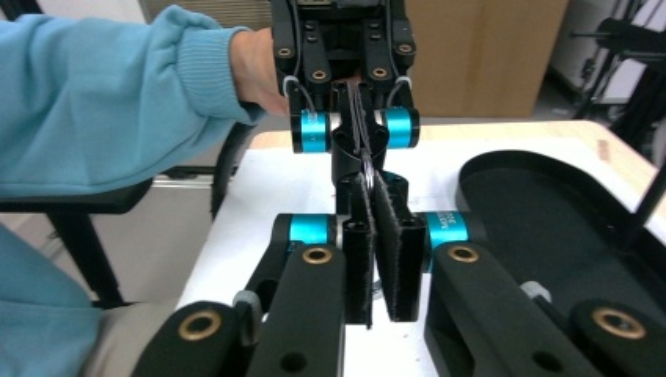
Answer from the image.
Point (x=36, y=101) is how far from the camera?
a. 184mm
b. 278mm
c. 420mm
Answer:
b
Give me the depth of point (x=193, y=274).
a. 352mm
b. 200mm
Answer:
a
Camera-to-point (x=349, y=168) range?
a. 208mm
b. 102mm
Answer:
b
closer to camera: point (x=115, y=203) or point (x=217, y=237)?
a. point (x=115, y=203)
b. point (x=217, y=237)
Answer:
b
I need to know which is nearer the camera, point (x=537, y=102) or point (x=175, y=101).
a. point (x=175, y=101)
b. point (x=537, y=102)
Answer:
a
